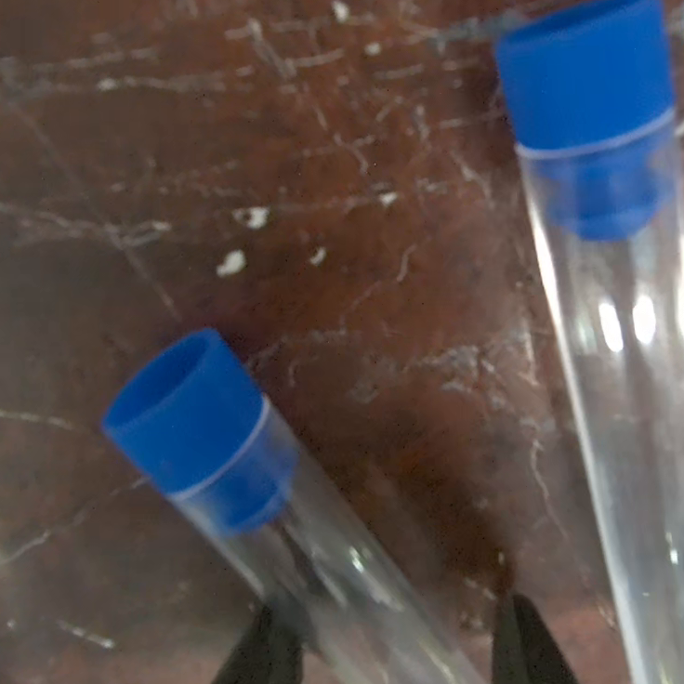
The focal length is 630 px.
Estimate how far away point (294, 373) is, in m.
0.080
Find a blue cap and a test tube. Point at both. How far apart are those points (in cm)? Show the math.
Blue cap: pixel (214, 432), depth ≈ 7.0 cm
Test tube: pixel (300, 548), depth ≈ 8.7 cm
Offset across the image ≈ 2.0 cm
Depth offset = 8.7 − 7.0 = 1.7 cm
Total distance = √(offset across the image² + depth offset²) = √(2.0² + 1.7²) = 2.6 cm
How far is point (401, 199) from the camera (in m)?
0.072
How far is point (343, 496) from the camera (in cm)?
8.8
